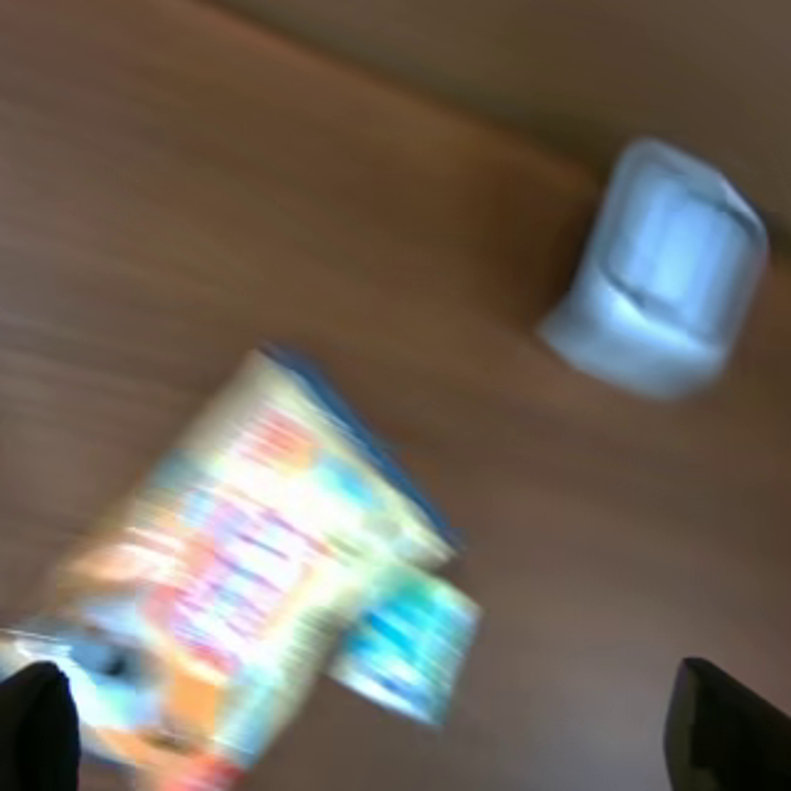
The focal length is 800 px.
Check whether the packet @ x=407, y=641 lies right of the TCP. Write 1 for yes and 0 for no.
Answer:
1
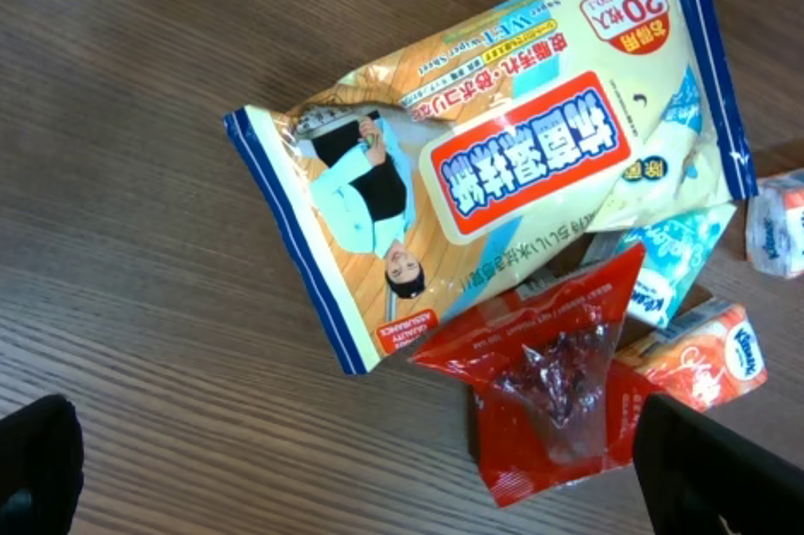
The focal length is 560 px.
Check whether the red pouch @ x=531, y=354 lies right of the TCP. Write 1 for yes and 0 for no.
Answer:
1
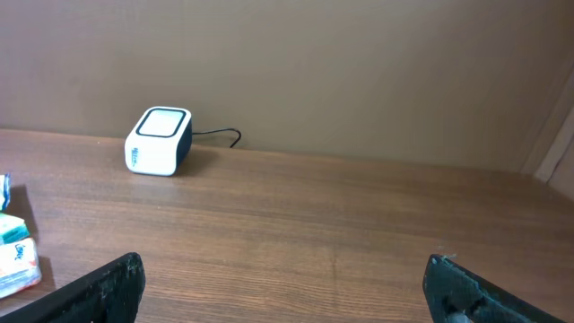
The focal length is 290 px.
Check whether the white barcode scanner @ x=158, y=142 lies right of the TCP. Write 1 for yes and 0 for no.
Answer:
0
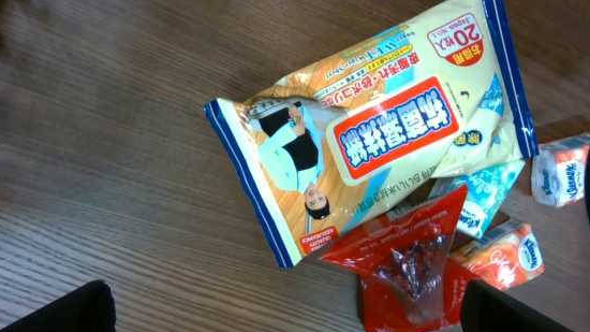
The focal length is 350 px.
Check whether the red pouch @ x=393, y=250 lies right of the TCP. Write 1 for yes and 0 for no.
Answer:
1
